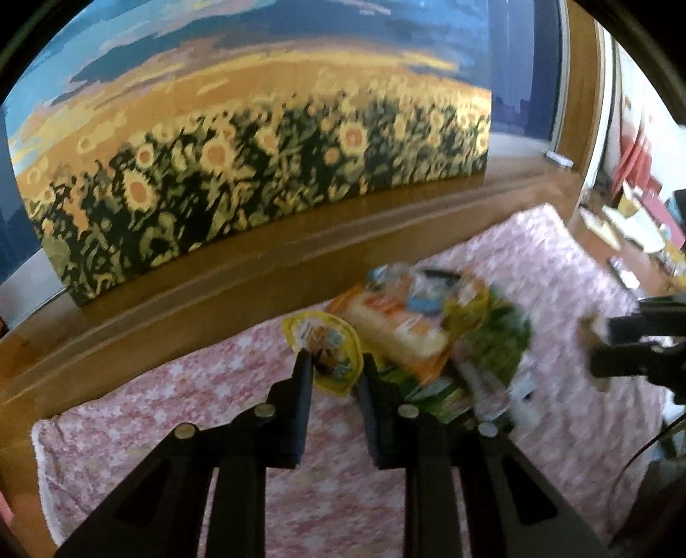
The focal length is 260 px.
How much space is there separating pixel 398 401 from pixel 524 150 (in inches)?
24.59

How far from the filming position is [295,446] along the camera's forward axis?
0.226 feet

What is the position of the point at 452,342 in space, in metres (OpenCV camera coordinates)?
(0.087, 0.036, 0.173)

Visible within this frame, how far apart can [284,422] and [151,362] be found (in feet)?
0.53

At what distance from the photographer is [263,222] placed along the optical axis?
0.20 metres

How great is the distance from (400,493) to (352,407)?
0.244 ft

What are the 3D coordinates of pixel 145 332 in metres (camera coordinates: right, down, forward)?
(-0.138, 0.029, 0.157)

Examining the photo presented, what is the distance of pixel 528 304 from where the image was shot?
236 millimetres

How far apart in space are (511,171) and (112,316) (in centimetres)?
54.0

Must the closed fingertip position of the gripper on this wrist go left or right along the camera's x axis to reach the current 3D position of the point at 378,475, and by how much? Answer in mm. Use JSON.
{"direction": "right", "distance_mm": 32}

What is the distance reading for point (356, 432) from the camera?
166mm

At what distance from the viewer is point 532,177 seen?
326 millimetres

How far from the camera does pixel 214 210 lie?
17.7 centimetres

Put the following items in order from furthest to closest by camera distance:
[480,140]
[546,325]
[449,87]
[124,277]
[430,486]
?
[480,140] > [546,325] > [449,87] > [124,277] > [430,486]

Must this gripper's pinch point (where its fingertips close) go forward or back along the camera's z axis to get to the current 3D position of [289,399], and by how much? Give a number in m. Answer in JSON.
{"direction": "back", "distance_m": 0.042}

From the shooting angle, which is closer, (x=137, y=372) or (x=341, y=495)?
(x=341, y=495)

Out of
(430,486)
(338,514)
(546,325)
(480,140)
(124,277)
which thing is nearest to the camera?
(430,486)

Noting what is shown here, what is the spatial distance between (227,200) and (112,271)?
11.2 cm

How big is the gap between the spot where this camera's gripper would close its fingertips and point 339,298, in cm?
8.5

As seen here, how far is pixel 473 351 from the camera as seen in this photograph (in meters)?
0.15

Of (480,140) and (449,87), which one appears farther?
(480,140)

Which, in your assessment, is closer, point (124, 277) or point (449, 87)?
point (124, 277)

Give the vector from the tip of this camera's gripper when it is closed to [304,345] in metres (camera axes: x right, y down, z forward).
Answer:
(-0.013, -0.009, -0.003)

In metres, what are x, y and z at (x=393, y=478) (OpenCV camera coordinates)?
(0.042, 0.125, 0.141)

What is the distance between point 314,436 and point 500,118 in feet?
1.77

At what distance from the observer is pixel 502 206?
28.6 centimetres

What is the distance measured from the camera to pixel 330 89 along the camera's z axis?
0.16 metres
